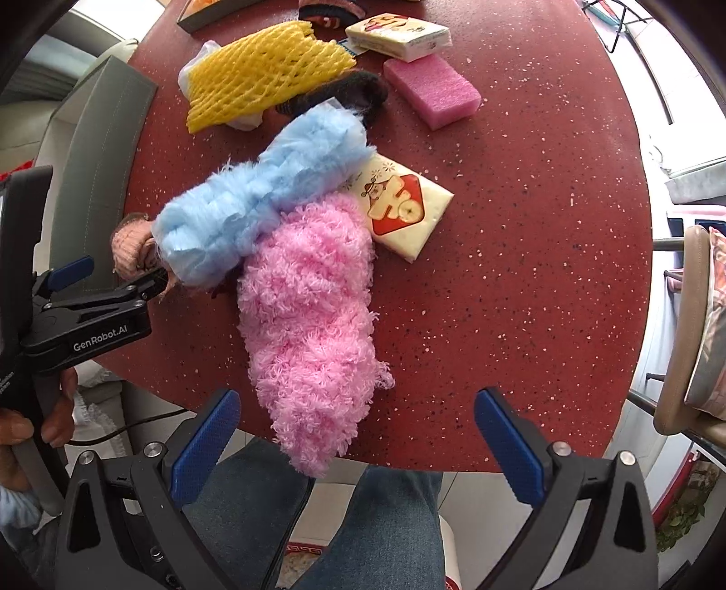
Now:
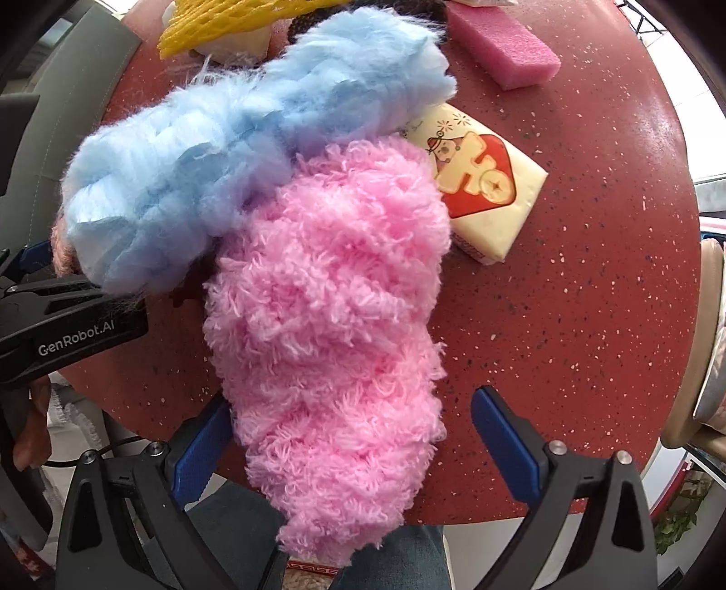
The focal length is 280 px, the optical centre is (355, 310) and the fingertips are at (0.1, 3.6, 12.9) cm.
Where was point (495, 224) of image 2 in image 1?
[408, 237]
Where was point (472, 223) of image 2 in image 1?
[393, 237]
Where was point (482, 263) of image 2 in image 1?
[407, 261]
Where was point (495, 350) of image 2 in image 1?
[426, 322]
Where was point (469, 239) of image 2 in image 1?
[393, 247]
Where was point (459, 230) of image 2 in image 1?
[385, 242]
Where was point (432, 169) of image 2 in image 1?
[365, 206]
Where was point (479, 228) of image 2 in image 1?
[397, 240]
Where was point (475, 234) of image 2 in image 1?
[395, 244]
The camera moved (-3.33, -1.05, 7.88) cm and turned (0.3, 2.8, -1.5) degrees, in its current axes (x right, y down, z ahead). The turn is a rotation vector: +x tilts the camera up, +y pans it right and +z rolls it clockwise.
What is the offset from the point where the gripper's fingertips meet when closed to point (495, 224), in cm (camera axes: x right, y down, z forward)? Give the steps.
Same point in image 1: (408, 237)
Lens distortion: too large to triangulate
Depth by eye ≈ 11.0 cm
Right of the camera ≈ 6.2 cm
Down from the camera ≈ -3.8 cm
From the fingertips = (right, down, depth) - fingertips = (6.2, -3.8, 11.0) - (0.1, 3.6, 12.9) = (6.1, -7.4, -1.9) cm
Between the fingers? no
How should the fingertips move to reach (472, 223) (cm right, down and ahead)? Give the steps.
Same point in image 1: (393, 237)
Lens distortion: too large to triangulate
Depth by eye ≈ 11.1 cm
Right of the camera ≈ 5.1 cm
Down from the camera ≈ -3.8 cm
From the fingertips = (right, down, depth) - fingertips = (5.1, -3.8, 11.1) - (0.1, 3.6, 12.9) = (5.0, -7.4, -1.8) cm
Between the fingers? no
